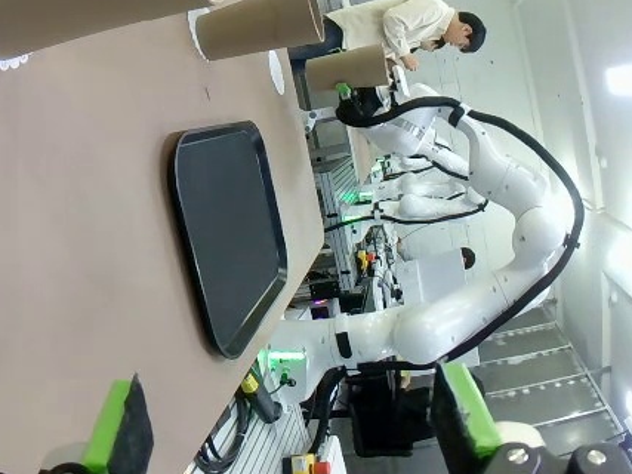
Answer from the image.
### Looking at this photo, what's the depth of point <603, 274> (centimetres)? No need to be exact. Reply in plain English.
Estimated at 380 centimetres.

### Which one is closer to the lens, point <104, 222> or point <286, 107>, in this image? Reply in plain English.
Point <104, 222> is closer to the camera.

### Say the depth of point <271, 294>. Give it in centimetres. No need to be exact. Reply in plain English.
81 centimetres, roughly.

